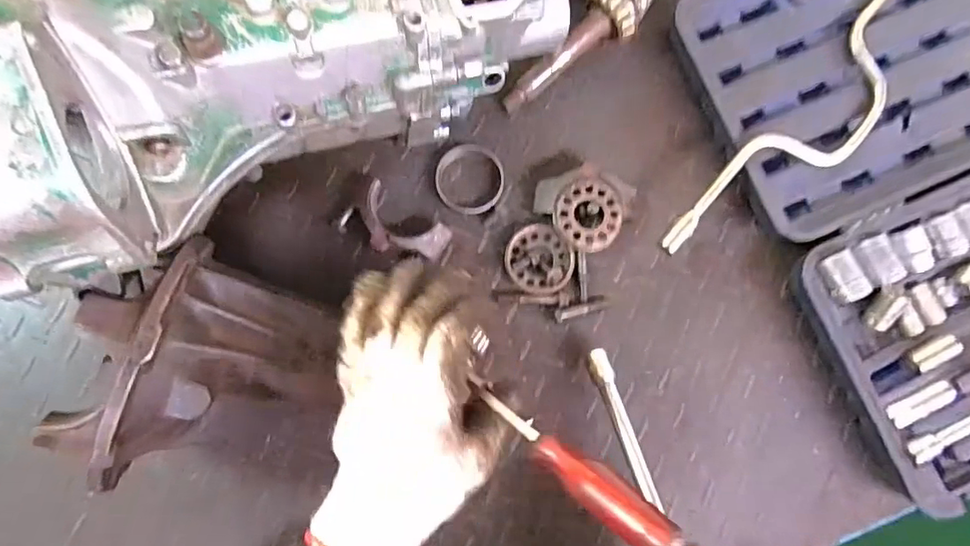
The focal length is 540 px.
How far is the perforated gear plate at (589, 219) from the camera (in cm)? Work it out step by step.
Endpoints: (588, 176), (588, 253)
Physical size ≈ 7.6 cm
Apparent size = 253 - 176 = 77 px
Depth = focal length * physical size / apparent size = 540 * 7.6 / 77 = 53.3 cm
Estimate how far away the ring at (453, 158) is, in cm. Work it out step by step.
Endpoints: (469, 143), (469, 215)
Physical size ≈ 7.2 cm
Apparent size = 215 - 143 = 72 px
Depth = focal length * physical size / apparent size = 540 * 7.2 / 72 = 54.0 cm
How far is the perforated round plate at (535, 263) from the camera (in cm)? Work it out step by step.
Endpoints: (539, 222), (539, 294)
Physical size ≈ 7.2 cm
Apparent size = 294 - 222 = 72 px
Depth = focal length * physical size / apparent size = 540 * 7.2 / 72 = 54.0 cm
